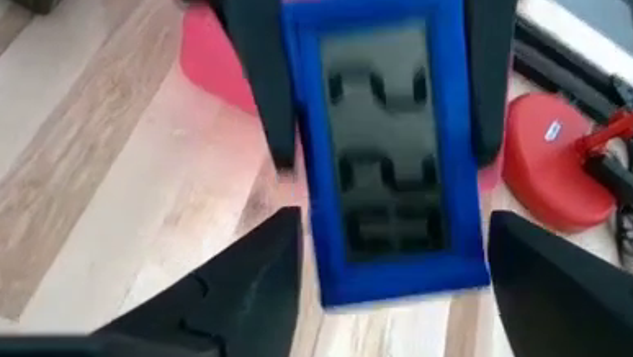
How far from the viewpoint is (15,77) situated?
33.3 cm

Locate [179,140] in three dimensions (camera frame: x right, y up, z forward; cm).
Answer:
(-9.3, 2.7, 36.5)

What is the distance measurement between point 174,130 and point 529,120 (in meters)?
0.34

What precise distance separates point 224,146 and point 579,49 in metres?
0.50

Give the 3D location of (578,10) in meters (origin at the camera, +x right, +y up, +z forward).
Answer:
(1.439, 0.919, 2.759)

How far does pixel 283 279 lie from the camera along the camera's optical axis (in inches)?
3.40

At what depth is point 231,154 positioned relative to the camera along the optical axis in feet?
1.24

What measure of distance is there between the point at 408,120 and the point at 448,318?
0.34m

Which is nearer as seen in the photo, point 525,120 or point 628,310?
point 628,310

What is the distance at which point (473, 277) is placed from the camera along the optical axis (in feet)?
0.33

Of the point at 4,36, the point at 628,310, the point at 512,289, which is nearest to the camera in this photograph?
the point at 628,310

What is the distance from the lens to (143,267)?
0.32 metres

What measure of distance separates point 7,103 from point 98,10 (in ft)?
0.32

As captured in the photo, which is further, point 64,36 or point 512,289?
point 64,36

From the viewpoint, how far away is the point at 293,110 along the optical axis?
10.0 cm

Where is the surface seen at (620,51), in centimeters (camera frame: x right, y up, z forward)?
(41.9, 17.4, 69.2)

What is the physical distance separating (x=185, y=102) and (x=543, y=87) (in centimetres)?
40.6

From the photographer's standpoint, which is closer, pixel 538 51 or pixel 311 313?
pixel 311 313

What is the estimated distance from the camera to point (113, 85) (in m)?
0.36

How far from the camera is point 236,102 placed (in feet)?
1.28

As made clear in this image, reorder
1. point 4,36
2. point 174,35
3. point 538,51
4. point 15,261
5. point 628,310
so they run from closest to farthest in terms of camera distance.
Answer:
point 628,310, point 15,261, point 4,36, point 174,35, point 538,51

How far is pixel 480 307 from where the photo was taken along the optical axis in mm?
420
